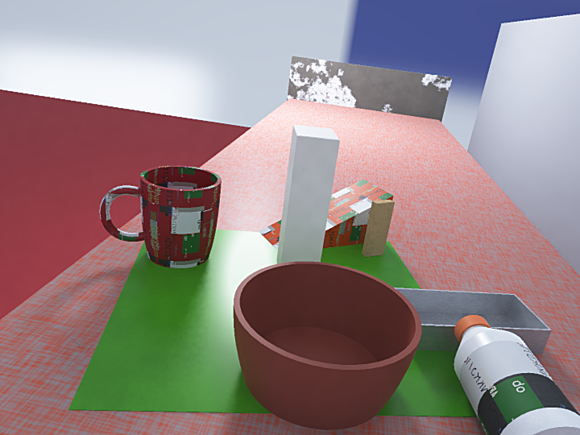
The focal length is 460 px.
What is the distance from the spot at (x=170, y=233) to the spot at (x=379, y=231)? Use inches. approx. 10.2 inches
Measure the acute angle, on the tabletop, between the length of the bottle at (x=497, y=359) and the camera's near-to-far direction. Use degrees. approx. 4°
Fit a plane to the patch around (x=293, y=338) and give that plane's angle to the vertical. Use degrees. approx. 90°
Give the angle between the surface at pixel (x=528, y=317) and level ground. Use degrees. approx. 90°
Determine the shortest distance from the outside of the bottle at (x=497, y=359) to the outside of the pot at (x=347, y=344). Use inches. approx. 1.6 inches
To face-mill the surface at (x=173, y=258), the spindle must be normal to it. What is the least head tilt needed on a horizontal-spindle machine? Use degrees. approx. 10°
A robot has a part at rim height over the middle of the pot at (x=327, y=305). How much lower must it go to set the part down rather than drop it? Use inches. approx. 2.4 inches
